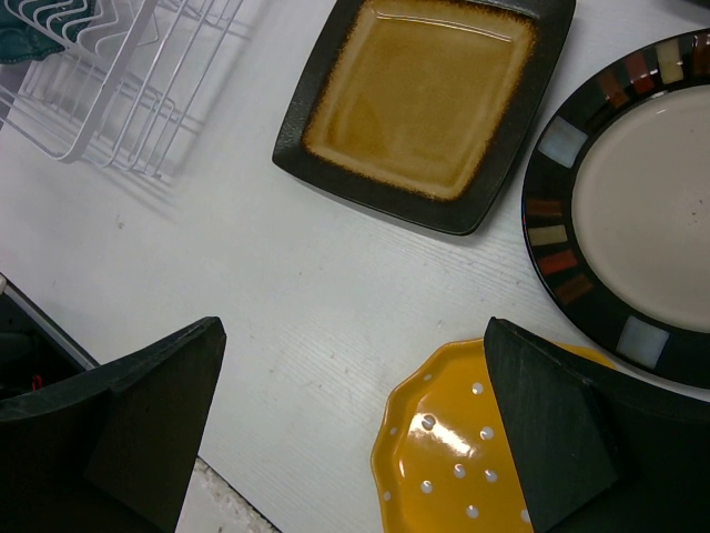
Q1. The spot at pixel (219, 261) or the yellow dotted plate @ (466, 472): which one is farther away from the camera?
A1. The spot at pixel (219, 261)

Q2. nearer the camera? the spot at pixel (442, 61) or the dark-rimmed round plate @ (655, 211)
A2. The dark-rimmed round plate @ (655, 211)

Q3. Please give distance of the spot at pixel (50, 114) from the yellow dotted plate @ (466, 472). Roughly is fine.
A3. 0.62m

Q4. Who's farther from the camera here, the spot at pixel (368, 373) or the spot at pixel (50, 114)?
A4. The spot at pixel (50, 114)

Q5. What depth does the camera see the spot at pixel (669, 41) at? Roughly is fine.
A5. 0.28m

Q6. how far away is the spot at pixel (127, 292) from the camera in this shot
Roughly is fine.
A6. 0.46m

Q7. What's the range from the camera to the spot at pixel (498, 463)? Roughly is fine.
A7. 0.30m

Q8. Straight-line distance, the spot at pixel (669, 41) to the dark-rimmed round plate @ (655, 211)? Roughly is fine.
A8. 0.11m

